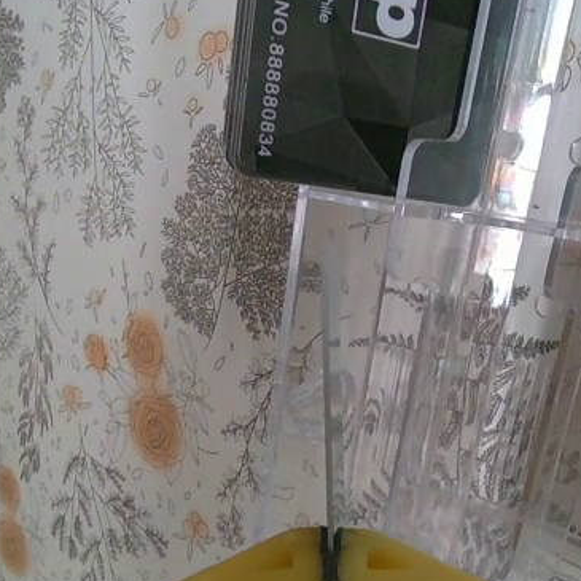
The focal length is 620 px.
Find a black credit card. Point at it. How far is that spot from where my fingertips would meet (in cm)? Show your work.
Where the fingertips would meet: pixel (329, 562), depth ~ 9.4 cm
Black credit card: pixel (352, 40), depth ~ 11.4 cm
Forward = object depth - fingertip depth = 11.4 - 9.4 = 2.0 cm
Right of the fingertips ~ 0.5 cm
Down from the fingertips ~ -8.9 cm
Distance = sqrt(forward**2 + right**2 + down**2) = sqrt(2.0**2 + 0.5**2 + (-8.9)**2) = 9.1 cm
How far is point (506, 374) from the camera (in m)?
0.21
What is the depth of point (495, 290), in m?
0.20
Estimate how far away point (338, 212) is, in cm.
23.4
